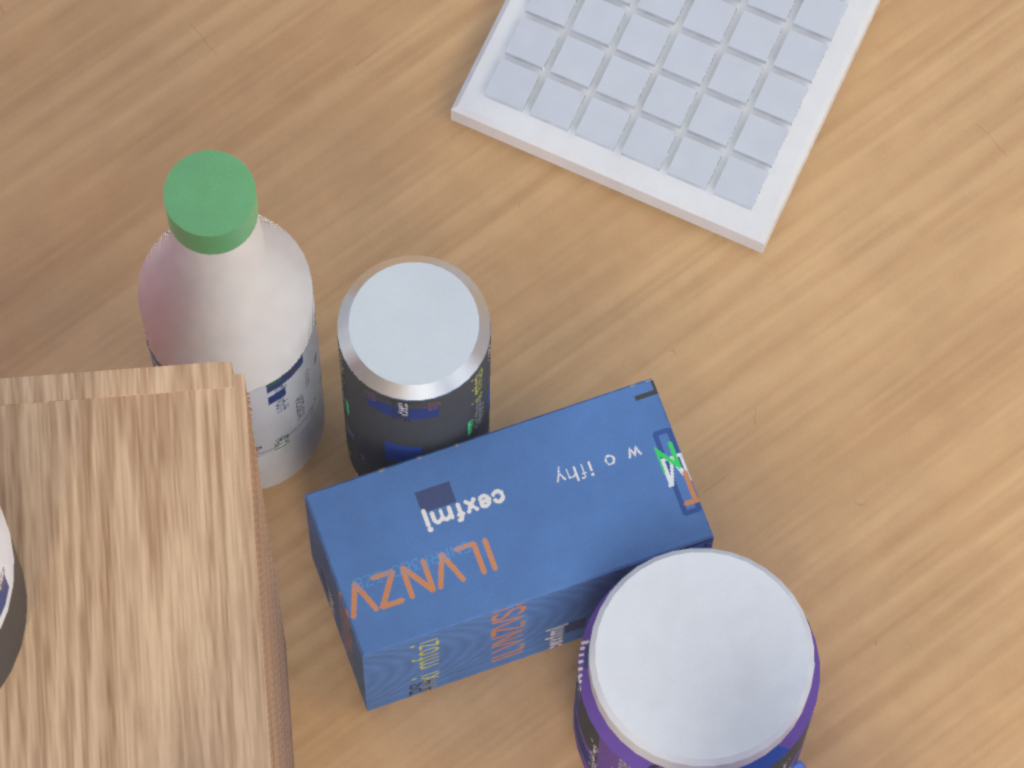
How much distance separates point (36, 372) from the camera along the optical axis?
1615 mm

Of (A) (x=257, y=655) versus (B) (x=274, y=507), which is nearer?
(A) (x=257, y=655)

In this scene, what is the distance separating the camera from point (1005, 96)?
5.427 ft

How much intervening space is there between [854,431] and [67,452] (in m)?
0.422

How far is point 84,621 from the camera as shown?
4.142 ft

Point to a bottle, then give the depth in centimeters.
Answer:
(237, 305), 144.3 centimeters

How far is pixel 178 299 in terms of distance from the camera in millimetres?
1447

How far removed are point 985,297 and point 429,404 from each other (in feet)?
0.842

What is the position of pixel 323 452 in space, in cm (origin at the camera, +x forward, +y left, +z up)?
(160.6, 7.0, -2.6)

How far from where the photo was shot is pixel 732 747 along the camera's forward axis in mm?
1471

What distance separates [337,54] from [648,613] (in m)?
0.291

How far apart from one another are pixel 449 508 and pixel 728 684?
0.120 m

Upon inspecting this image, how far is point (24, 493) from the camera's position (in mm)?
1275

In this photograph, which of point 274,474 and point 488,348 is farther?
point 274,474

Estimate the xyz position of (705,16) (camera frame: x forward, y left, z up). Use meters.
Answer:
(1.645, -0.074, 0.140)

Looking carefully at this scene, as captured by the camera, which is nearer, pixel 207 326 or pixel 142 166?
pixel 207 326

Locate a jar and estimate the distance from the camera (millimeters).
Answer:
[696,668], 1479 millimeters

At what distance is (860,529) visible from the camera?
159.9cm

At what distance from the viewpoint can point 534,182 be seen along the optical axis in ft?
5.384
